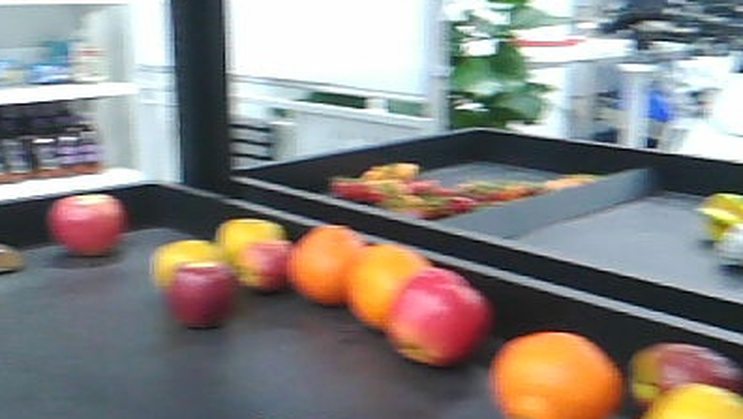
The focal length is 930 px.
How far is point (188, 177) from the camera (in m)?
1.458
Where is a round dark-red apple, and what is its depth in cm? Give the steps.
Position in the image: (89, 222)
Opposite edges: (47, 224), (126, 224)
Span in pixels = 126 − 47 = 79 px
Actual span ≈ 10.6 cm
Depth = focal length × actual span ÷ span in pixels = 930 × 10.6 ÷ 79 = 124.8 cm
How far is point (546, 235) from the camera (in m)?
1.412
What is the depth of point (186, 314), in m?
1.015
